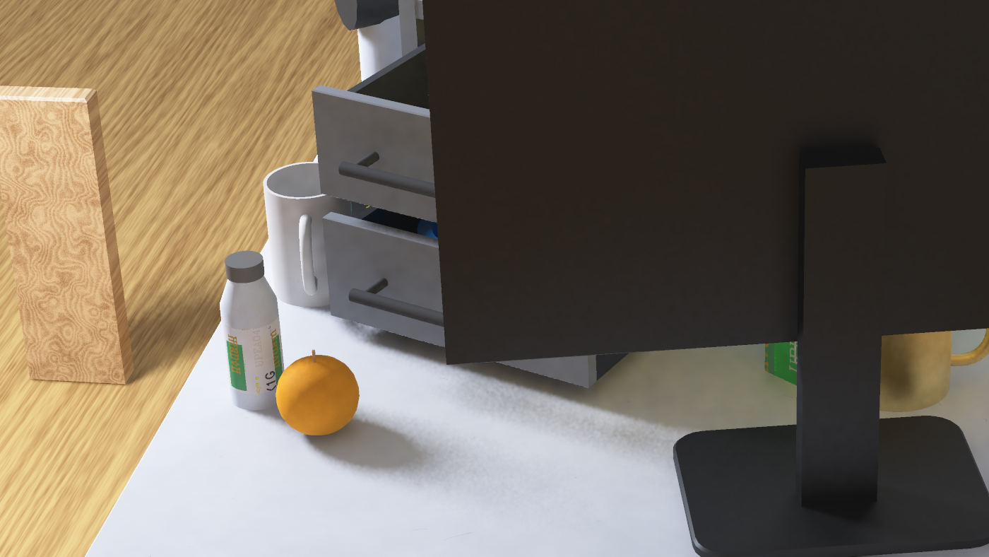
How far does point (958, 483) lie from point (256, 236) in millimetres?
2255

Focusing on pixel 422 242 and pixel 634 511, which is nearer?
pixel 634 511

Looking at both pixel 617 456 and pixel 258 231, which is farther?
pixel 258 231

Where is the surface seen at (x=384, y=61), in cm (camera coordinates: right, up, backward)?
(-10.2, 20.0, -228.0)

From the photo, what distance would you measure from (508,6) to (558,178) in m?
0.130

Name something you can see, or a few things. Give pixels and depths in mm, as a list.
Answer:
- mug (299,232): 2048 mm

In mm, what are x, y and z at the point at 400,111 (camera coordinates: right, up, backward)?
(-73, 130, -1915)

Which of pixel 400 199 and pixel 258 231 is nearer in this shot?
pixel 400 199

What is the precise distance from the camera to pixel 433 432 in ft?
6.277

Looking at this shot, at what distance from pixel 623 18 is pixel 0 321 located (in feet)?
7.411

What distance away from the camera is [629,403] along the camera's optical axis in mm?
1938

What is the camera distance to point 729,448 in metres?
1.854

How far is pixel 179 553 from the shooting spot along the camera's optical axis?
1.782 metres

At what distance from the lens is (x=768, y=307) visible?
1.731 m

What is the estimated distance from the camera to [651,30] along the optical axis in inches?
64.16

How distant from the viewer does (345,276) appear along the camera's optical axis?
2.023m

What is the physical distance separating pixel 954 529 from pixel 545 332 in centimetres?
32.2

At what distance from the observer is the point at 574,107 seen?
1652 mm
